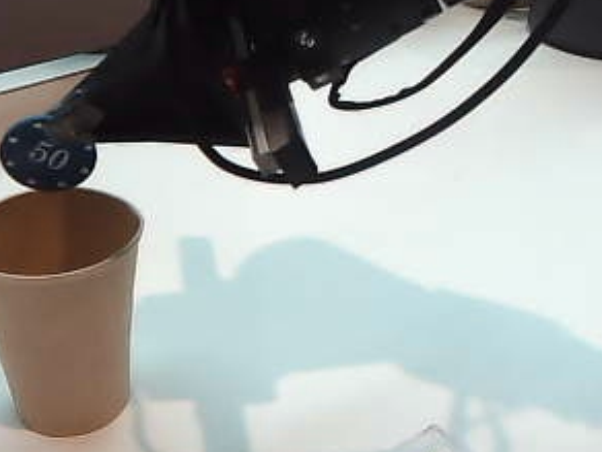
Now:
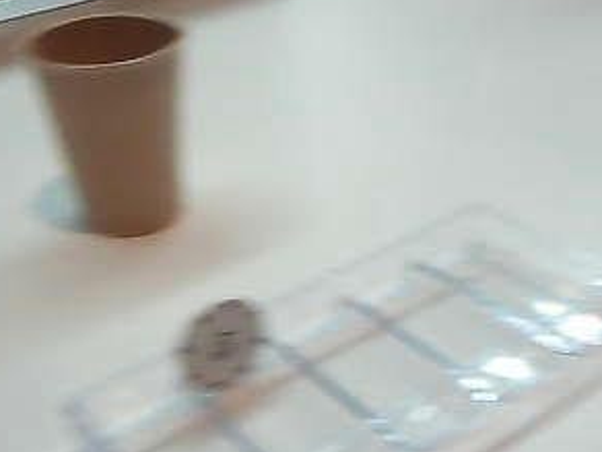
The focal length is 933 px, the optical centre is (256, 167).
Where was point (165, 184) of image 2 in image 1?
[105, 381]
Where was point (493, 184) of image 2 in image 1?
[453, 374]
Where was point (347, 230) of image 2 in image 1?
[297, 432]
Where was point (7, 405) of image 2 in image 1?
out of view
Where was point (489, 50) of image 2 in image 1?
[456, 178]
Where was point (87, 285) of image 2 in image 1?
out of view
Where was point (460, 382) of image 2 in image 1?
out of view
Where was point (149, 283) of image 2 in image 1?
out of view
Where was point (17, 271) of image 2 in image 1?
out of view
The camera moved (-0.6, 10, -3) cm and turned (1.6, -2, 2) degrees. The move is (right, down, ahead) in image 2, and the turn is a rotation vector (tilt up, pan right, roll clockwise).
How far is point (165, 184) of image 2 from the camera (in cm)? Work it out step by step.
Same point in image 1: (105, 381)
Lens distortion: small
Corrected for the turn = (105, 381) rotated by (-1.6, 2, -2) degrees = (145, 412)
Disparity in y = 412 - 184 = 228 px
Pixels from centre = 412 - 167 = 245 px
Depth = (focal length * move down - pixels from centre * move ahead) / disparity = (933 * 10 - 245 * (-3)) / 228 = (9330 - (-735)) / 228 = 10065 / 228 = 44.1 cm
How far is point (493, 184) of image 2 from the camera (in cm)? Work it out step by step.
Same point in image 1: (453, 374)
Lens distortion: small
Corrected for the turn = (453, 374) rotated by (-1.6, 2, -2) degrees = (496, 396)
Disparity in y = 396 - 184 = 212 px
Pixels from centre = 396 - 167 = 229 px
Depth = (focal length * move down - pixels from centre * move ahead) / disparity = (933 * 10 - 229 * (-3)) / 212 = (9330 - (-687)) / 212 = 10017 / 212 = 47.2 cm
